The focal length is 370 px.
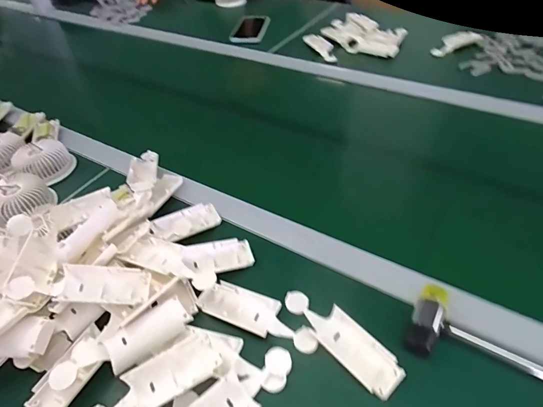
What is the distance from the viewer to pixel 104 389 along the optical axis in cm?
35.2

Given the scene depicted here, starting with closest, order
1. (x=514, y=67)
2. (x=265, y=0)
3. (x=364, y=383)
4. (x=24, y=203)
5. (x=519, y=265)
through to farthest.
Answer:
(x=364, y=383) < (x=24, y=203) < (x=519, y=265) < (x=514, y=67) < (x=265, y=0)

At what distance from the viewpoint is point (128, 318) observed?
1.231ft

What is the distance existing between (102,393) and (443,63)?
0.850m

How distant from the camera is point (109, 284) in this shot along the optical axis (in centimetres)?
38.6

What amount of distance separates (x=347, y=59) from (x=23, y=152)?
0.671 metres

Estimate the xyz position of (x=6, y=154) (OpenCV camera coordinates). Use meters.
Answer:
(-0.424, -0.079, 0.599)

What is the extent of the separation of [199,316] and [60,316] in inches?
5.66

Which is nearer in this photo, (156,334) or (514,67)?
(156,334)

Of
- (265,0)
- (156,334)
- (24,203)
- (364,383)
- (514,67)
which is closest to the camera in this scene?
(364,383)

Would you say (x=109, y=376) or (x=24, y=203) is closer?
(x=109, y=376)

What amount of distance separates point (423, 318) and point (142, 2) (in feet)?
3.934

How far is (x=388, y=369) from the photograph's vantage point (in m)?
0.348

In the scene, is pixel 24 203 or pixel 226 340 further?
pixel 24 203

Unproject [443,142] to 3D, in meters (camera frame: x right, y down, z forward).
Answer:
(0.369, -0.130, 0.802)

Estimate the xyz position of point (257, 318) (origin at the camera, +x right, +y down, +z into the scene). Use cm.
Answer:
(-1.5, 12.2, 39.7)

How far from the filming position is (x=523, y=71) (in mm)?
746

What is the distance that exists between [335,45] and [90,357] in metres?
0.812

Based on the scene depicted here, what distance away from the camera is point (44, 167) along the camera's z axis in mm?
577

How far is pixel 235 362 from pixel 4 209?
0.385 metres

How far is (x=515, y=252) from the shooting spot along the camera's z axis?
0.674 m

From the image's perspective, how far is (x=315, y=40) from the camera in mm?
899

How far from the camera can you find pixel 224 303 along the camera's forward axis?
413 mm
